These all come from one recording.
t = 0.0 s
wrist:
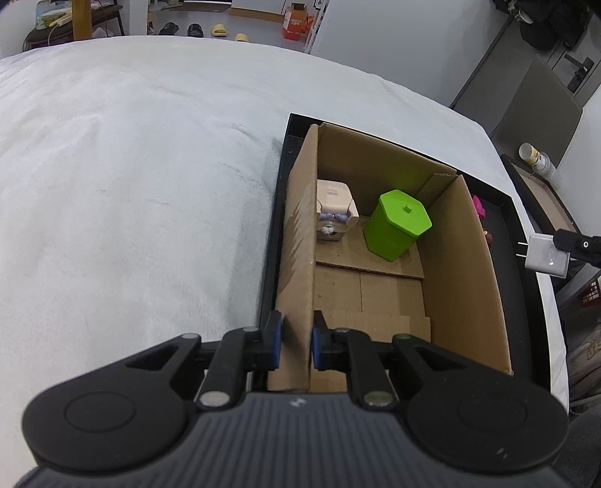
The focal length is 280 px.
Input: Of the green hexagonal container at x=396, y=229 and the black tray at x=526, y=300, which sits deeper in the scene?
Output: The black tray
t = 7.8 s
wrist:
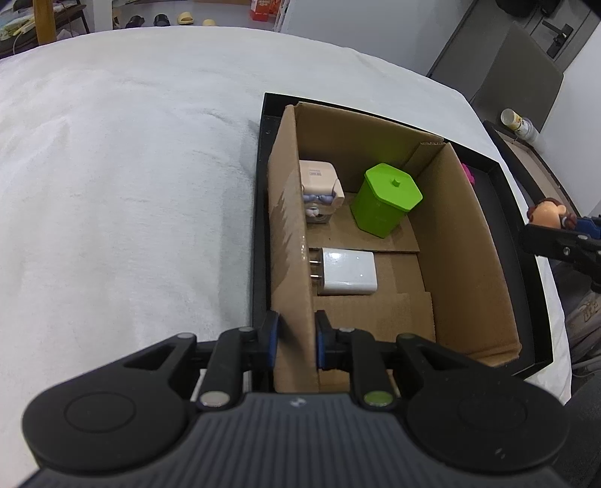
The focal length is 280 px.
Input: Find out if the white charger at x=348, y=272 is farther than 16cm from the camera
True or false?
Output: True
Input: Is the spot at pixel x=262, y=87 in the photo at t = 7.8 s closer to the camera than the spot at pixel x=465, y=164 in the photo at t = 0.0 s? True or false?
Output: True
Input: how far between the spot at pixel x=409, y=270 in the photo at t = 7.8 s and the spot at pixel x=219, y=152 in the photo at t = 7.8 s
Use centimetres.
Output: About 22.9cm
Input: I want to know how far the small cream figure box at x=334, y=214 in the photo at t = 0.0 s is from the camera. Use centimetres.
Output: About 23.2cm
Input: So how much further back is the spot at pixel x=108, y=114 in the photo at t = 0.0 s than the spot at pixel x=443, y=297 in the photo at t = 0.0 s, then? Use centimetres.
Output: About 7.0cm
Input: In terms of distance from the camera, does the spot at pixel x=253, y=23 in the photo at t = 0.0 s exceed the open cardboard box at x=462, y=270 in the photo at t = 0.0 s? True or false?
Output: True
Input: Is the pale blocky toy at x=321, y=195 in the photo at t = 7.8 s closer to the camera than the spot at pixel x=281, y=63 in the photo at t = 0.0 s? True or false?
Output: True
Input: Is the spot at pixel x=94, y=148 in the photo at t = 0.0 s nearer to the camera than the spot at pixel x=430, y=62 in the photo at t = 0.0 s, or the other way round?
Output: The spot at pixel x=94, y=148 in the photo at t = 0.0 s
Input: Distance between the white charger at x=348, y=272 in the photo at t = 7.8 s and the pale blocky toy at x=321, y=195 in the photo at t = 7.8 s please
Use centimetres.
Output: About 6.4cm
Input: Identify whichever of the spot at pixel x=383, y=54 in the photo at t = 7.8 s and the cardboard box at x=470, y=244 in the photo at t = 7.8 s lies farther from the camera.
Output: The spot at pixel x=383, y=54 in the photo at t = 7.8 s
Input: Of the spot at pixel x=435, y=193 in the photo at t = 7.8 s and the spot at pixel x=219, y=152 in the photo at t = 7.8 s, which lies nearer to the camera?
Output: The spot at pixel x=435, y=193 in the photo at t = 7.8 s
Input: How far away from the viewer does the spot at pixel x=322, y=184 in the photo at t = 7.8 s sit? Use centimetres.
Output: About 21.7cm
